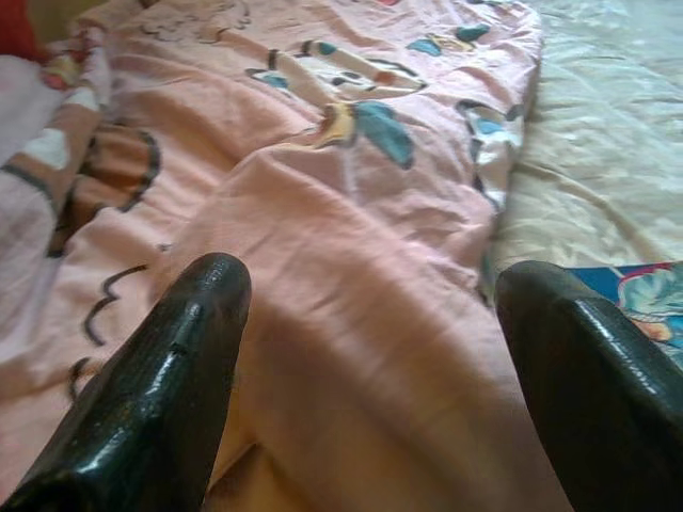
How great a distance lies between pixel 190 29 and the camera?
582mm

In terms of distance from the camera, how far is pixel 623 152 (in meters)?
0.464

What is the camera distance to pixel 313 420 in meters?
0.156

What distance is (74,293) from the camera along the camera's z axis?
0.853ft

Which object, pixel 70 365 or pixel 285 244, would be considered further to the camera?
pixel 70 365

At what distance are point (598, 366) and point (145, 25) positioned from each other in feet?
2.281

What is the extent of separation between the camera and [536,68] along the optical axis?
470 millimetres

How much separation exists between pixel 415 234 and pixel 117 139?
0.291 metres

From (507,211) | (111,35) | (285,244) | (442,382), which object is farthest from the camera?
(111,35)

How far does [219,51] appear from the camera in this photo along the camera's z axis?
0.530 meters

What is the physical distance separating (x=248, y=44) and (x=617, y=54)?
595 mm

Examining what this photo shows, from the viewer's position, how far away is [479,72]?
1.331ft

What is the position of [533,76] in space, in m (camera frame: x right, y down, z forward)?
(0.209, -0.193, 0.458)

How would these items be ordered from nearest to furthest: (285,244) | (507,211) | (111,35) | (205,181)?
(285,244) < (205,181) < (507,211) < (111,35)

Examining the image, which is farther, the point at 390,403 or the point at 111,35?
the point at 111,35

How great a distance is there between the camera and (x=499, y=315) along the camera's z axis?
103 millimetres

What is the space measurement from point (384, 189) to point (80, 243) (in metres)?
0.208

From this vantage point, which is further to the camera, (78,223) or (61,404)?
(78,223)

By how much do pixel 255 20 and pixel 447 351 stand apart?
2.045 ft

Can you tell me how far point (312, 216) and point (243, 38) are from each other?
19.00 inches

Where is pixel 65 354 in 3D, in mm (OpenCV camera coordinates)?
(-151, 55, 233)

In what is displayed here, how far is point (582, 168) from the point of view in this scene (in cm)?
43.3

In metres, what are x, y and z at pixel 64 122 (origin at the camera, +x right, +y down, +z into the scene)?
(-0.229, -0.110, 0.354)
